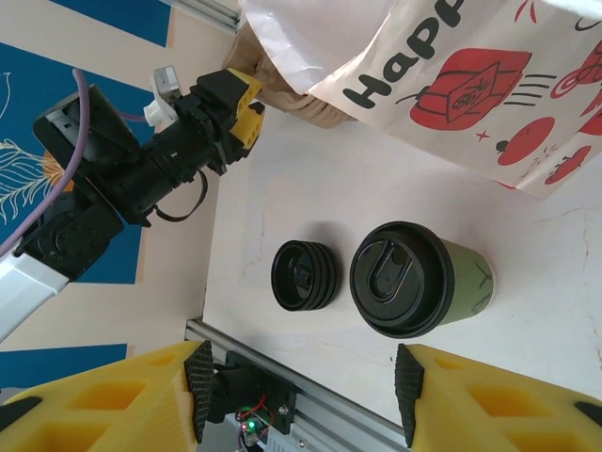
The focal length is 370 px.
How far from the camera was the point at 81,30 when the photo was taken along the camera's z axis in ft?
2.342

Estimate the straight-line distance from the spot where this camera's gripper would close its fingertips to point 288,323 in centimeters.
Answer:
47.5

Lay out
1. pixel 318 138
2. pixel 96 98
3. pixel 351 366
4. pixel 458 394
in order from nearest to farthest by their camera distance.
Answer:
pixel 458 394
pixel 96 98
pixel 351 366
pixel 318 138

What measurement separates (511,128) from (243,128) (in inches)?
11.48

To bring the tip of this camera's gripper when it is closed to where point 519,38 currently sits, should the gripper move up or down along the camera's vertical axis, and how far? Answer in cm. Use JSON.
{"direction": "up", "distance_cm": 11.2}

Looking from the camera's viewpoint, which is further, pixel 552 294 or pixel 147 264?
pixel 147 264

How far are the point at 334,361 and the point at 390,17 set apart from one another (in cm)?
42.4

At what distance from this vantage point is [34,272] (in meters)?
0.332

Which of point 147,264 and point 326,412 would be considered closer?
point 326,412

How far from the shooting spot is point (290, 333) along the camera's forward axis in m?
0.550

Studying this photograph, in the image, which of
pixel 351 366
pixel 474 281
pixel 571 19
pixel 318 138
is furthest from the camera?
pixel 318 138

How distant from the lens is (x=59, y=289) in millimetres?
346

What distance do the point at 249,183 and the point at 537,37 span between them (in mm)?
580

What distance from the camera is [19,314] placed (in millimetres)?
341

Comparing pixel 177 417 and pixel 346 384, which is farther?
pixel 346 384

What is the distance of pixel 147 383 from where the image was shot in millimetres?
69

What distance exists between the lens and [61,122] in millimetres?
312

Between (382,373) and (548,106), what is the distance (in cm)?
31.3

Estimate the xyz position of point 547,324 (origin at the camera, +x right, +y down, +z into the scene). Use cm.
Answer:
(19.9, 7.9, 29.3)

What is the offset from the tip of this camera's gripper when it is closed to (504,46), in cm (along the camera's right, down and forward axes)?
(8.4, -10.8, 5.9)

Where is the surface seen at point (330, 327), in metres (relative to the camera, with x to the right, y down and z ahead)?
(0.041, 0.133, 0.485)

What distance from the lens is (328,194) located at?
519 millimetres

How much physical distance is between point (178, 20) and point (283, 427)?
856mm

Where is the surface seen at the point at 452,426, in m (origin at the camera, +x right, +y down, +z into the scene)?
(0.026, 0.034, 0.062)

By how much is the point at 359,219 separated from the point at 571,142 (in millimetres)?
250

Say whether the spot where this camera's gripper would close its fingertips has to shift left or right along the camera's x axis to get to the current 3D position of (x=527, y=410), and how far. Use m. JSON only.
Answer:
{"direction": "right", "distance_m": 0.039}

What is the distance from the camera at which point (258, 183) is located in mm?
677
